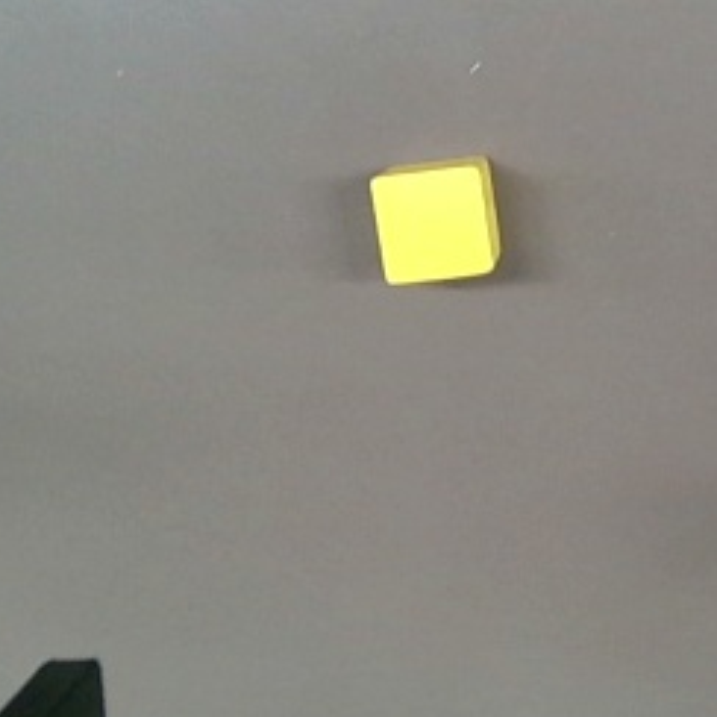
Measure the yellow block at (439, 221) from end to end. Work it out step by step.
Actual span ≈ 5.4 cm
Opposite edges: (377, 230), (496, 213)
Span in the image = √((496 − 377)² + (230 − 213)²) = 120 px
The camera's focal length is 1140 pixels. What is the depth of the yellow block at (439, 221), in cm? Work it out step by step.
Depth = focal length × actual span ÷ span in the image = 1140 × 5.4 ÷ 120 = 51.3 cm
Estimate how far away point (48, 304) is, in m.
0.576
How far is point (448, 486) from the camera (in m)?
0.586
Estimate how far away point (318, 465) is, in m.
0.587
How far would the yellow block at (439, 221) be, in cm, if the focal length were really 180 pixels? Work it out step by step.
Depth = focal length × actual span ÷ span in the image = 180 × 5.4 ÷ 120 = 8.1 cm
